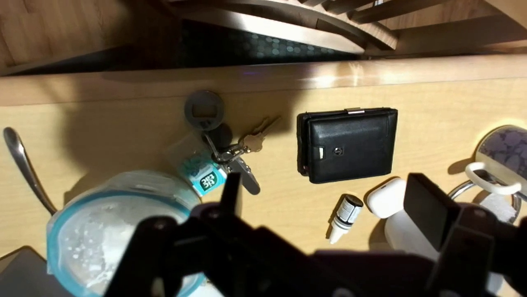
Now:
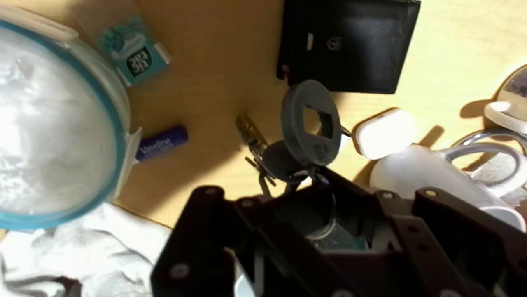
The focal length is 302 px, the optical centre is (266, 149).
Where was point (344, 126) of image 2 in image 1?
[356, 195]
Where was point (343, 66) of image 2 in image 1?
[348, 162]
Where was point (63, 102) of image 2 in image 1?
hidden
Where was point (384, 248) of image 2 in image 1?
on the gripper
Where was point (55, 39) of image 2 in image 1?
[163, 193]
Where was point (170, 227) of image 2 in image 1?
hidden
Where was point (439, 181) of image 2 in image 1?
hidden
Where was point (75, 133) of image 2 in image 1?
hidden
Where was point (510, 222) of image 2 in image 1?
hidden
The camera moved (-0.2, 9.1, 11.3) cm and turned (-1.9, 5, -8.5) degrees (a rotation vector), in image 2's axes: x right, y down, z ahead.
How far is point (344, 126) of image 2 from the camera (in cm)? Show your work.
In image 1: (356, 195)
Lens distortion: small
With the camera's turn undone = (356, 195) rotated by (1.9, -5, 8.5) degrees = (321, 195)
Disparity in y = 195 - 126 = 69 px
Pixels from centre = 195 - 149 = 46 px
Depth = (focal length * move down - pixels from centre * move ahead) / disparity = (302 * 9.1 - 46 * 11.3) / 69 = (2748.2 - 519.8) / 69 = 2228.4 / 69 = 32.3 cm
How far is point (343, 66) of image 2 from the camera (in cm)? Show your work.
In image 1: (348, 162)
Lens distortion: small
With the camera's turn undone = (348, 162) rotated by (1.9, -5, 8.5) degrees = (318, 162)
Disparity in y = 162 - 66 = 96 px
Pixels from centre = 162 - 149 = 13 px
Depth = (focal length * move down - pixels from centre * move ahead) / disparity = (302 * 9.1 - 13 * 11.3) / 96 = (2748.2 - 146.9) / 96 = 2601.3 / 96 = 27.1 cm
